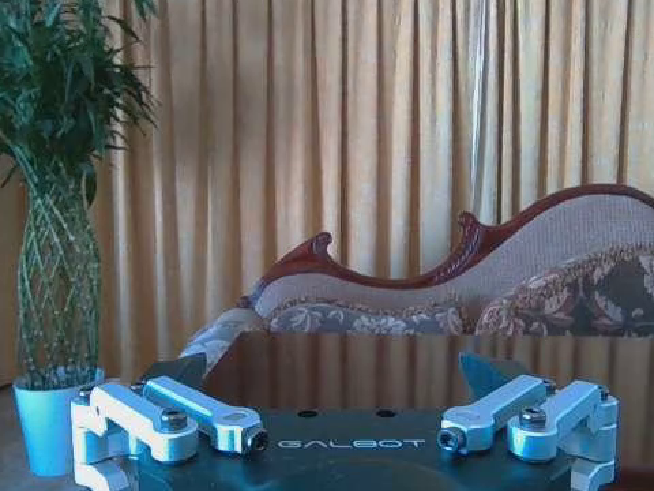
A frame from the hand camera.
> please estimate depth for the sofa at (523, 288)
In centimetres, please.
Seen from the camera, the sofa at (523, 288) lies at a depth of 190.8 cm.
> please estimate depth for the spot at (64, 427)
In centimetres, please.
Seen from the camera, the spot at (64, 427) lies at a depth of 185.0 cm.
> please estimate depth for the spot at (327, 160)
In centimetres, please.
Seen from the camera, the spot at (327, 160) lies at a depth of 263.8 cm.
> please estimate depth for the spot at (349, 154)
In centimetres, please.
Seen from the camera, the spot at (349, 154) lies at a depth of 263.4 cm.
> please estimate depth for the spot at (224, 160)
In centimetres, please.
Seen from the camera, the spot at (224, 160) lies at a depth of 266.5 cm.
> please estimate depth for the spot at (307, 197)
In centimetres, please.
Seen from the camera, the spot at (307, 197) lies at a depth of 266.0 cm.
